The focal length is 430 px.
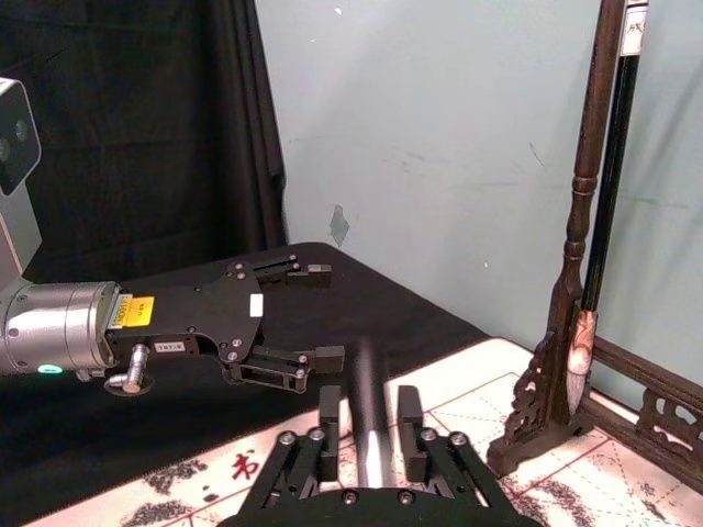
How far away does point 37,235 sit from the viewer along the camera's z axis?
244 mm

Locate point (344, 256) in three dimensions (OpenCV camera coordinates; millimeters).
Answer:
(-8, -13, 743)

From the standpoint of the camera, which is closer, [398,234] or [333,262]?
[398,234]

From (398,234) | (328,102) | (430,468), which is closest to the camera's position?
(430,468)

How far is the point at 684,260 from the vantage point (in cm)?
30.9

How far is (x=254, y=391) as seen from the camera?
415 millimetres

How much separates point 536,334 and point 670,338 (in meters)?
0.12

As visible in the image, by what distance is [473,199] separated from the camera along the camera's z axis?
476 mm

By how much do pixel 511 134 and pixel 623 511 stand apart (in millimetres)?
317

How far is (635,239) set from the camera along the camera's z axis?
33.6 centimetres

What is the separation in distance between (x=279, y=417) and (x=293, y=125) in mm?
605

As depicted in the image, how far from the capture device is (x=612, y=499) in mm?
285

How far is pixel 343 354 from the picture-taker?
0.27 m

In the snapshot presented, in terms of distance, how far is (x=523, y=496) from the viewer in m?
0.29

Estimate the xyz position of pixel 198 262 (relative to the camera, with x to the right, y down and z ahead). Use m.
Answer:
(-0.316, -0.002, 0.908)

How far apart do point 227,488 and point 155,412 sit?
0.409ft

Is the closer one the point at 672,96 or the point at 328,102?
the point at 672,96
